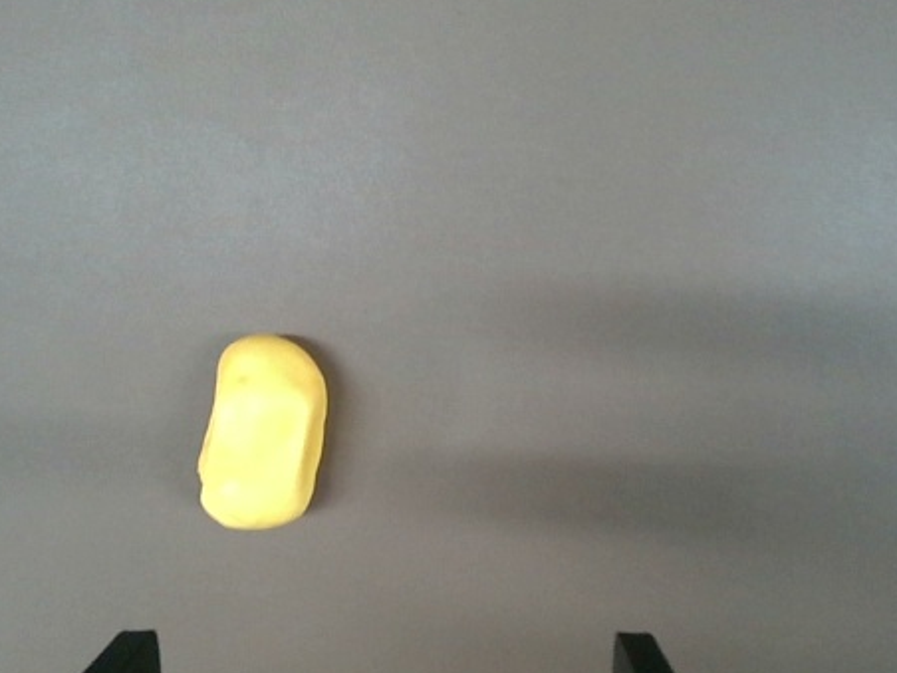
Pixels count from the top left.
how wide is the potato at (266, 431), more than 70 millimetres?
Nope
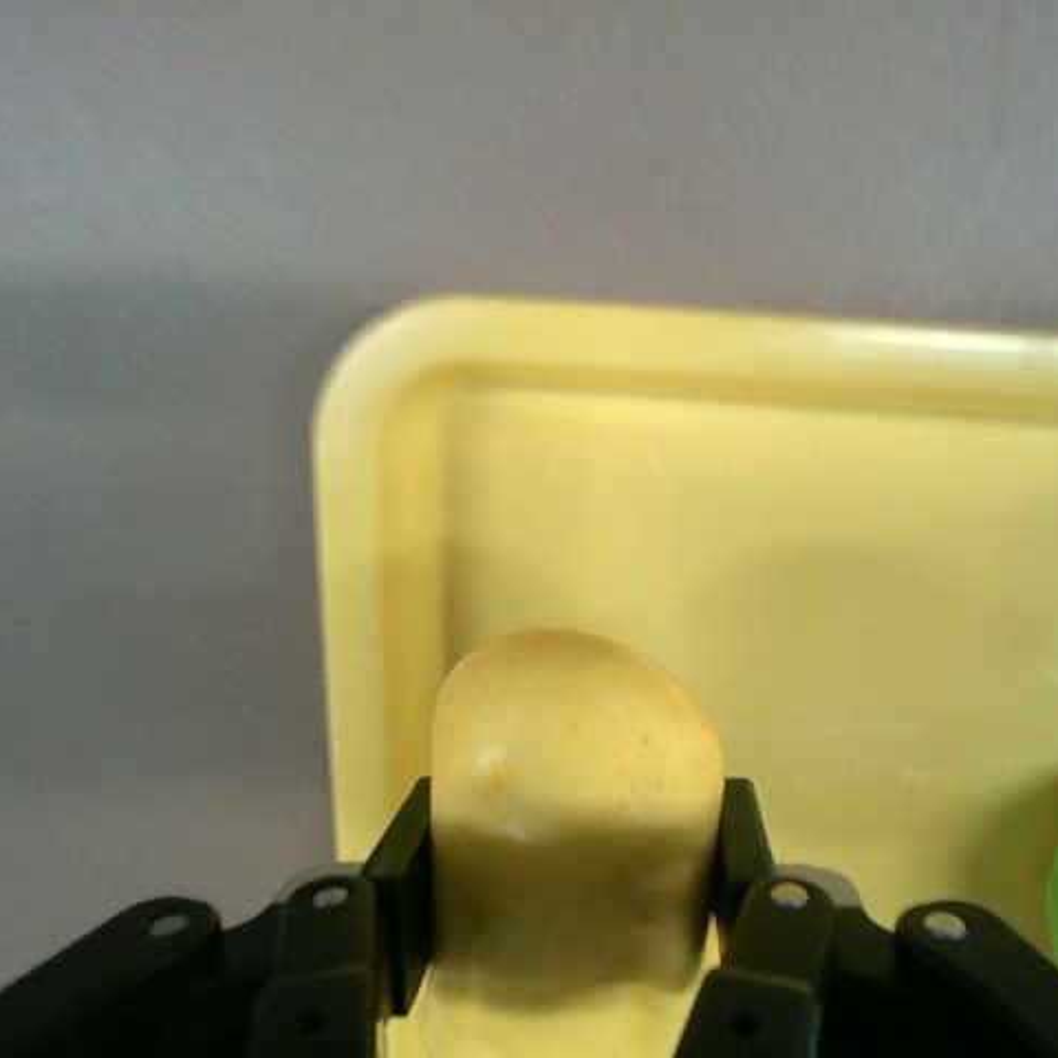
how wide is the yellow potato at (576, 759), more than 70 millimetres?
Nope
